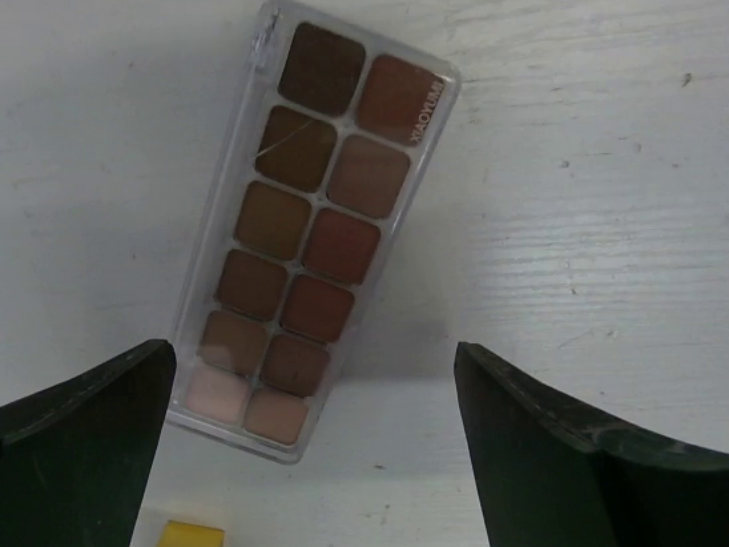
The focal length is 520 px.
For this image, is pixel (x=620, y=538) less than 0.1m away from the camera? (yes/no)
Yes.
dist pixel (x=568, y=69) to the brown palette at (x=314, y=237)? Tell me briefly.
Around 0.080m.
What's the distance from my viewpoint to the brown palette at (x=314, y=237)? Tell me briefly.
0.152m or so.
